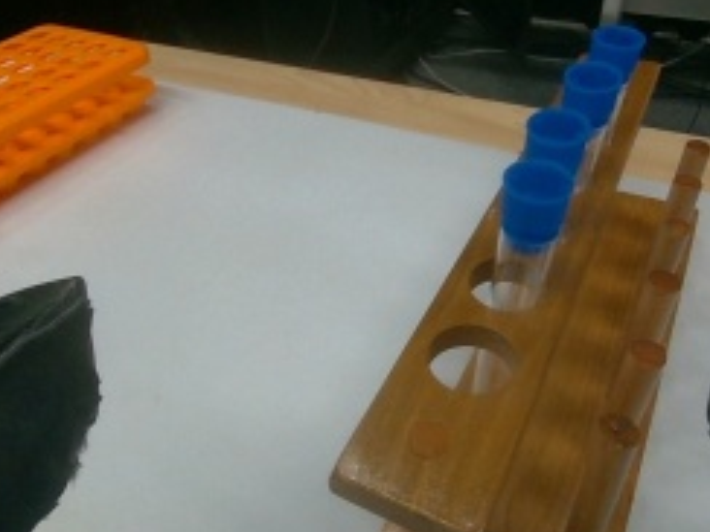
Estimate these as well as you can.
Operator: Estimate the distance between the camera and the spot at pixel (513, 100). A rough figure will do.
Robot: 1.77 meters.
Operator: Estimate the true distance between the spot at pixel (411, 172) and the spot at pixel (519, 422). A rough figure will do.
Robot: 0.25 meters.
Operator: the depth at the spot at pixel (618, 521)? A rough figure will do.
Robot: 0.20 meters.
Operator: Are the camera and the spot at pixel (411, 172) less than 0.2 meters apart? Yes or no?
Robot: No.
Operator: Compute the depth of the spot at pixel (519, 422) in camera coordinates. A rough figure will do.
Robot: 0.15 meters.
Operator: Estimate the distance between the camera and the spot at pixel (563, 521). A rough figure will do.
Robot: 0.20 meters.
Operator: Distance of the spot at pixel (138, 452) relative to the spot at pixel (513, 100)? A rough figure will do.
Robot: 1.69 meters.
Operator: If I'm looking through this camera, how far away is the spot at pixel (190, 274)? A rough figure will do.
Robot: 0.33 meters.
